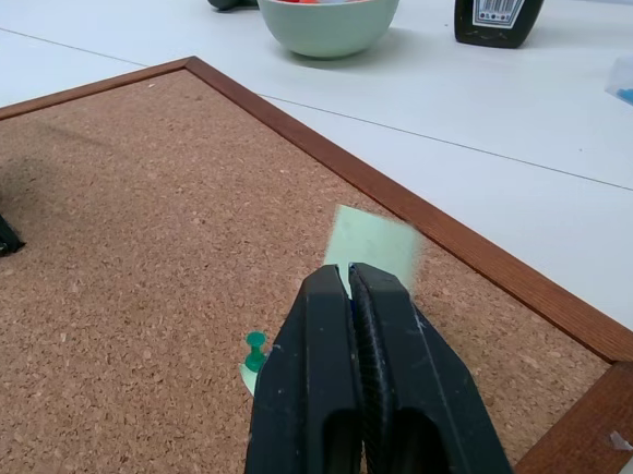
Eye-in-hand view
(1) How far does the camera sit from the green pushpin located at x=254, y=351?
Solution: 5.7in
(2) Estimate how far from the lens the point at x=449, y=221 is.
Solution: 8.0in
(3) Out of the point at x=46, y=33 and the point at x=44, y=256, which one is the farther away?
Solution: the point at x=46, y=33
(4) Is the distance from the camera to the point at x=10, y=152 smaller than the distance from the camera to the point at x=540, y=221? Return a boolean.
Solution: false
